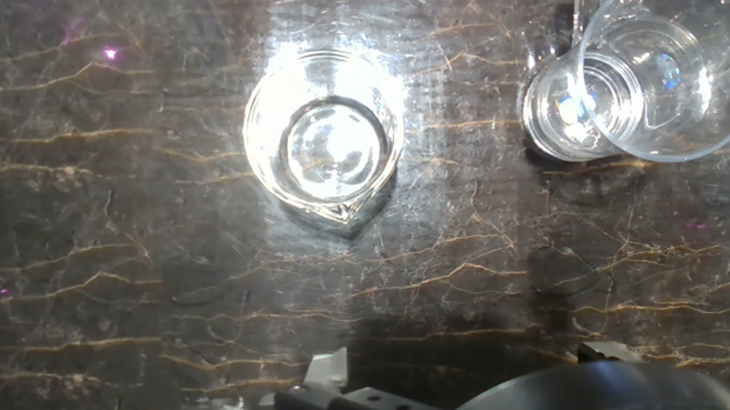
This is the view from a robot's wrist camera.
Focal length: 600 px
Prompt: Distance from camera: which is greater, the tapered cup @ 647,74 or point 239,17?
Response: Point 239,17

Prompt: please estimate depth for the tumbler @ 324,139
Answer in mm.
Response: 423 mm

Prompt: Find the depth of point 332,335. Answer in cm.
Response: 42.3 cm

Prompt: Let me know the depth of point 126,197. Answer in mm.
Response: 422 mm

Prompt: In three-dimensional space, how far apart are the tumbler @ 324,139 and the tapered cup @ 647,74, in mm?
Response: 207 mm

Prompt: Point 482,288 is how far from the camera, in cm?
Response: 42.4 cm

